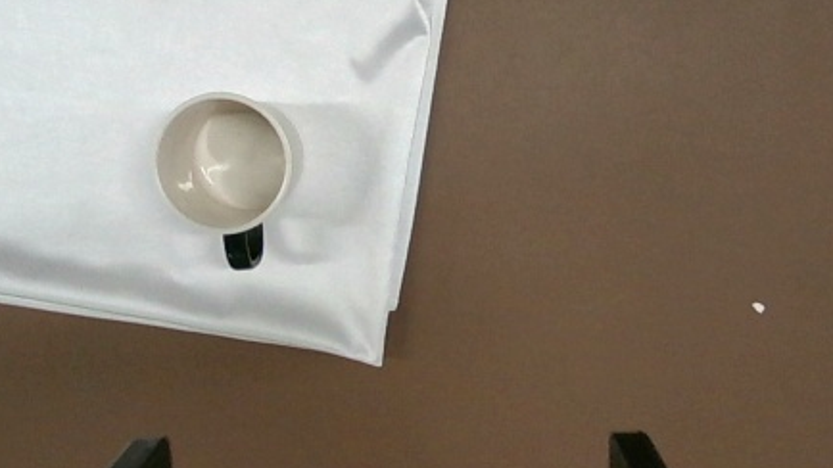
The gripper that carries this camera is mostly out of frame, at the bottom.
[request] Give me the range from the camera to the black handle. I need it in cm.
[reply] 53.2
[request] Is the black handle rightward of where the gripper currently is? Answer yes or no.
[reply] no
